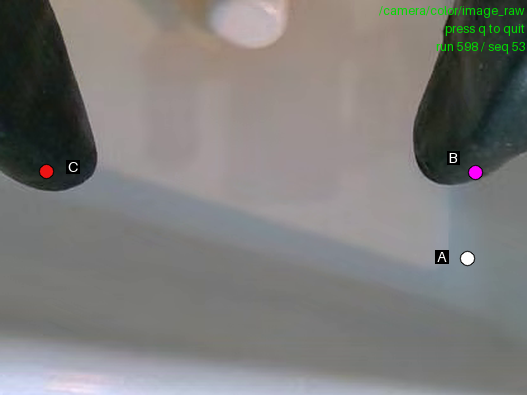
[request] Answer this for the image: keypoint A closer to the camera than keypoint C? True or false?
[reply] false
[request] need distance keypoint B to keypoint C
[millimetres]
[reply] 72
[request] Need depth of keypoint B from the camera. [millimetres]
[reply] 84
